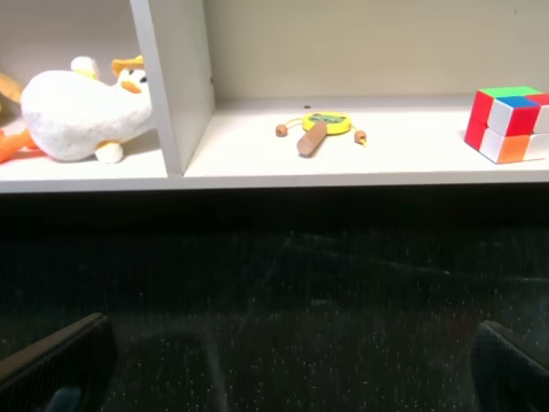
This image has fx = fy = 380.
Which is nearer to the camera, would you say: the spot at [395, 231] or the spot at [132, 121]? The spot at [132, 121]
In this image, is the spot at [222, 302] over 69 centimetres away from the camera? No
depth from camera for the spot at [1, 17] Approximately 39.9 centimetres
How much distance separates the camera from the spot at [165, 196]? Approximately 46.4 centimetres
